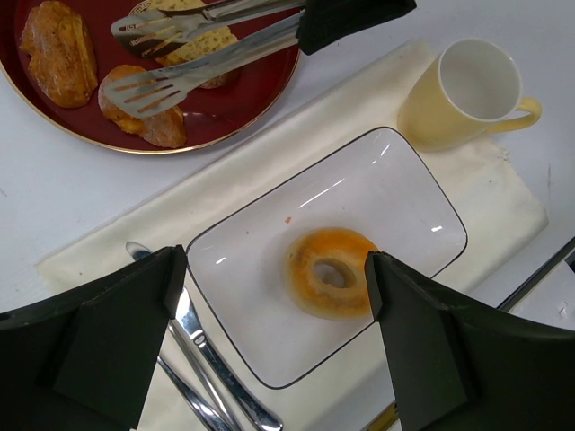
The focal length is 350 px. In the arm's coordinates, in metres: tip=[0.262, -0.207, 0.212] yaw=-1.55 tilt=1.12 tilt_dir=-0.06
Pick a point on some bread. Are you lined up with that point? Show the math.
Bread: pixel (57, 39)
Where the gripper would land if lowered straight down: (248, 281)
Error right in the picture ≈ -0.186 m
Error up in the picture ≈ 0.215 m
Picture right, in the arm's axes = (cos(yaw), sin(yaw)) = (cos(-1.55), sin(-1.55)) = (0.021, -1.000)
Picture up, in the arm's axes = (-sin(yaw), cos(yaw)) = (1.000, 0.021)
Move = error right × picture right + error up × picture up = -0.186 × (0.021, -1.000) + 0.215 × (1.000, 0.021) = (0.211, 0.191) m
Target = tip + move = (0.262, -0.207) + (0.211, 0.191) = (0.473, -0.016) m
Length of the move = √(0.211² + 0.191²) = 0.285 m
Lined up (within 0.02 m)? 0.285 ≥ 0.02, so no
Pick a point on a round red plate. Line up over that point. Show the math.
Round red plate: pixel (216, 112)
Where the gripper would land if lowered straight down: (248, 281)
Error right in the picture ≈ -0.037 m
Error up in the picture ≈ 0.171 m
Picture right, in the arm's axes = (cos(yaw), sin(yaw)) = (cos(-1.55), sin(-1.55)) = (0.021, -1.000)
Picture up, in the arm's axes = (-sin(yaw), cos(yaw)) = (1.000, 0.021)
Move = error right × picture right + error up × picture up = -0.037 × (0.021, -1.000) + 0.171 × (1.000, 0.021) = (0.170, 0.041) m
Target = tip + move = (0.262, -0.207) + (0.170, 0.041) = (0.432, -0.166) m
Length of the move = √(0.170² + 0.041²) = 0.175 m
Already lined up (within 0.02 m)? 0.175 ≥ 0.02, so no
